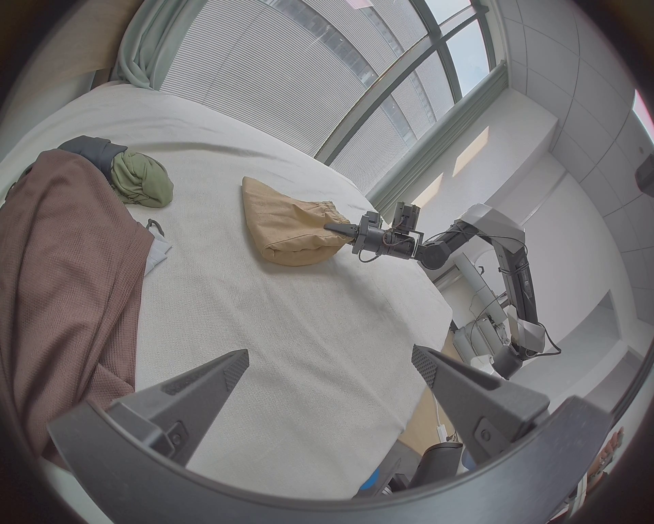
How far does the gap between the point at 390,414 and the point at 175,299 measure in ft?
1.218

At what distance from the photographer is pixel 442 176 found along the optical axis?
1.756 metres

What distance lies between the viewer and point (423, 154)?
5.264 ft

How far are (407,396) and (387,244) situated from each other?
0.330 meters

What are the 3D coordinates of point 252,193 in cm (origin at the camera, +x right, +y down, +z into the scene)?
(-15.9, -14.8, 34.5)

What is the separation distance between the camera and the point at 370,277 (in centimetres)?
51.6

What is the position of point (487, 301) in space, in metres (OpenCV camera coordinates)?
(2.013, 0.492, 1.713)

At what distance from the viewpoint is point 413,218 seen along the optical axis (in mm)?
361

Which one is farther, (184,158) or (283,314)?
(184,158)

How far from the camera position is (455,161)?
1637 millimetres

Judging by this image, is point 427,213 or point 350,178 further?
point 427,213

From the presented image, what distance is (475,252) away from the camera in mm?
1948

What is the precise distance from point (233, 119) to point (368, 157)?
1236mm

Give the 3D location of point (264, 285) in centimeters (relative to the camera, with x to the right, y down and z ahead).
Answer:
(-9.8, 3.6, 26.6)

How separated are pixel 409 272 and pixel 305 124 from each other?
129.3 cm

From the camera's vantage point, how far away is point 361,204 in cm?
114.6

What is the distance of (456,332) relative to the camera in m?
1.990

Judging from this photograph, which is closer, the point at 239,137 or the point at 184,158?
the point at 184,158

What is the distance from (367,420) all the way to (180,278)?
33.0 centimetres

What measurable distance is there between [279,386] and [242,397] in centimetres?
4.7

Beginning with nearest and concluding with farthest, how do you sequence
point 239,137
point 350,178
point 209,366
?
1. point 209,366
2. point 239,137
3. point 350,178

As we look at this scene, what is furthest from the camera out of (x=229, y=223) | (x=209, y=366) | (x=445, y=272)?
(x=445, y=272)

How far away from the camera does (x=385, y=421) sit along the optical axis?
22.1cm
